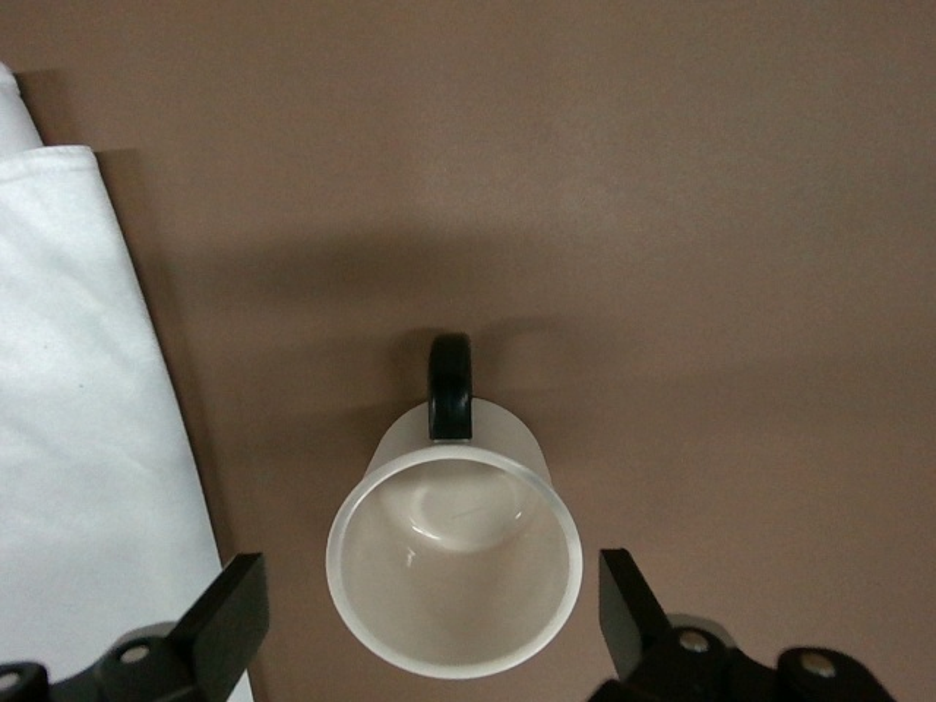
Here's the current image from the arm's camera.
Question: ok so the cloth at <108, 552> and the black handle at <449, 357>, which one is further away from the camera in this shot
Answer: the cloth

